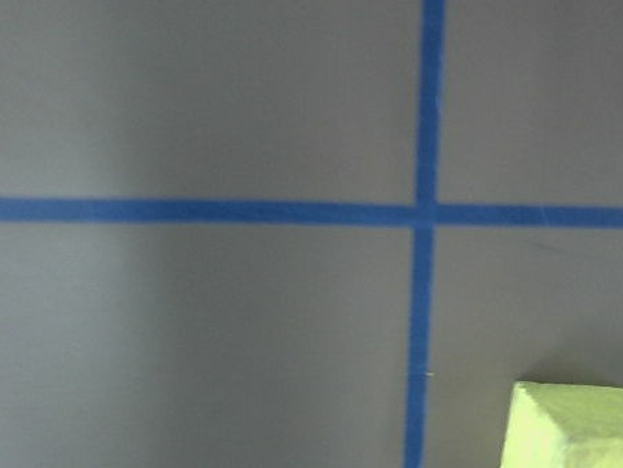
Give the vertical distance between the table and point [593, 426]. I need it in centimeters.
~4.7 cm.

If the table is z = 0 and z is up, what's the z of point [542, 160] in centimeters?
~0.0 cm.

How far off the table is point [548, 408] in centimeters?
~3.1 cm.

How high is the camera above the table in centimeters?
~27.9 cm.

